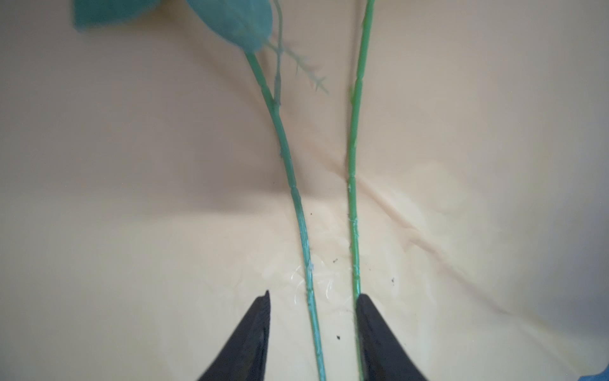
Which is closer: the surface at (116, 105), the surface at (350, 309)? surface at (116, 105)
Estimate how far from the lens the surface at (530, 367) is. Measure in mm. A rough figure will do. 213
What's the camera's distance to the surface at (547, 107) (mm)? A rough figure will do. 168
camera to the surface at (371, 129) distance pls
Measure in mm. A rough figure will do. 140
